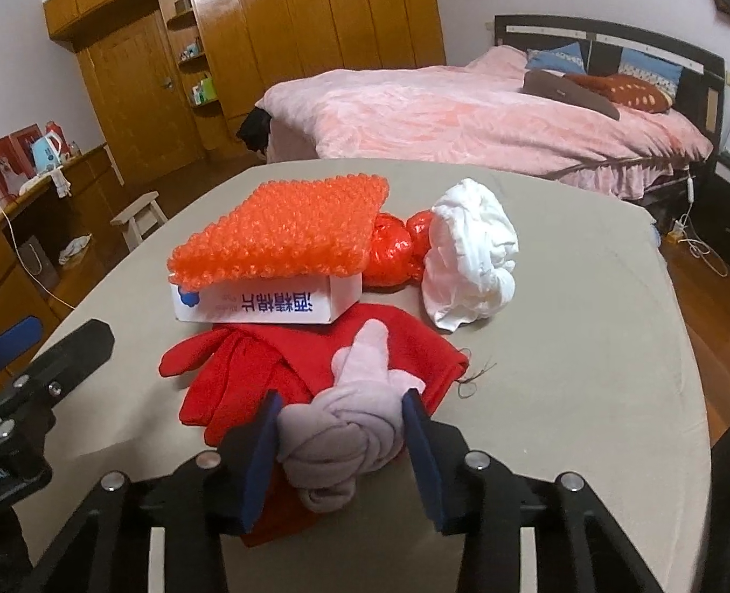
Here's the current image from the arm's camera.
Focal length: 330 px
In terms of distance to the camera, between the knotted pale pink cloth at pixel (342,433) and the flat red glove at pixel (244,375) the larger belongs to the flat red glove.
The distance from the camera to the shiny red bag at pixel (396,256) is 19.7 cm.
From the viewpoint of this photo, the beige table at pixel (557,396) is 14.1 cm away.
